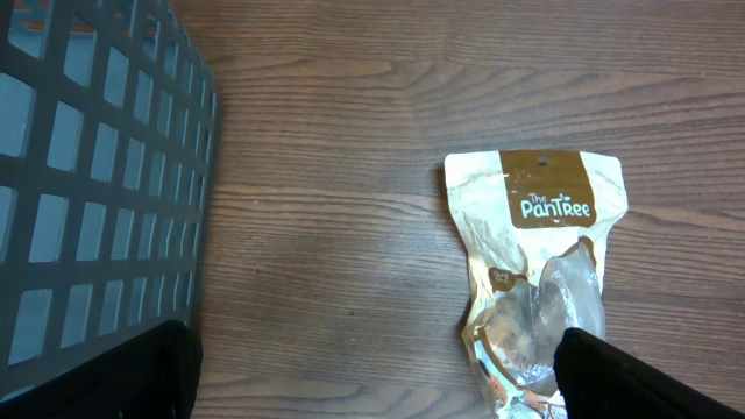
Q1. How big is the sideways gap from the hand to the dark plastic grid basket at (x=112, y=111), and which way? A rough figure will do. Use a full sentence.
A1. The side-to-side move that centers the gripper on the dark plastic grid basket at (x=112, y=111) is 122 mm to the left.

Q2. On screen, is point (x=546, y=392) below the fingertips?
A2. Yes.

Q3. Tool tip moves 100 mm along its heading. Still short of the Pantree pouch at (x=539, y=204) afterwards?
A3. yes

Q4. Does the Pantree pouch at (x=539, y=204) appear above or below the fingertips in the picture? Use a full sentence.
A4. The Pantree pouch at (x=539, y=204) appears above the fingertips in the picture.

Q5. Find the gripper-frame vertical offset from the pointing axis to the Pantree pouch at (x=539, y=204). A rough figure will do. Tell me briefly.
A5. Shift 47 mm down.

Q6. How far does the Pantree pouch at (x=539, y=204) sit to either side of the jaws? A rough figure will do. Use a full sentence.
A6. The TCP must translate sideways to align with the Pantree pouch at (x=539, y=204), by 123 mm to the right.

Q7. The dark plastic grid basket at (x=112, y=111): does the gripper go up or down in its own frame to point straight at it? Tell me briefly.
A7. It's up.

